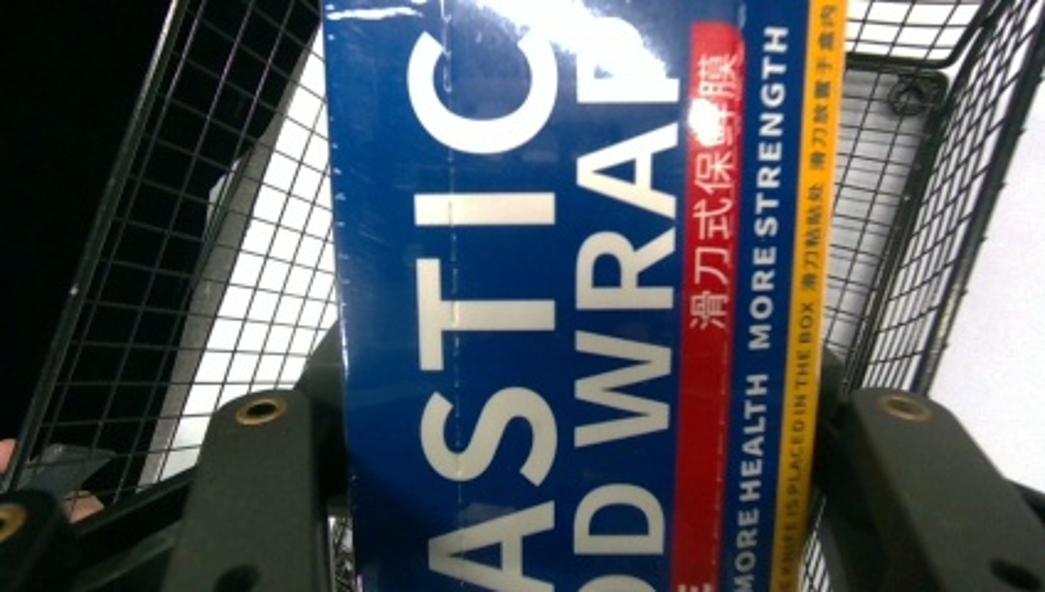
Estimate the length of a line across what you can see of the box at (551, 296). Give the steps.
True span ≈ 5.8 cm
Opposite edges: (341, 296), (821, 296)
Span in pixels = 821 - 341 = 480 px
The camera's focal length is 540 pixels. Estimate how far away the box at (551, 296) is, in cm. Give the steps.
Distance = focal length · true span / span in pixels = 540 · 5.8 / 480 = 6.5 cm
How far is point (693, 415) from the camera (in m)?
0.067
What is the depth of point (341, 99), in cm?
6.0
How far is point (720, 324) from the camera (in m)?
0.064
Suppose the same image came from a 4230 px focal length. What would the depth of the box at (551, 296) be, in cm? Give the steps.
Distance = focal length · true span / span in pixels = 4230 · 5.8 / 480 = 51.1 cm
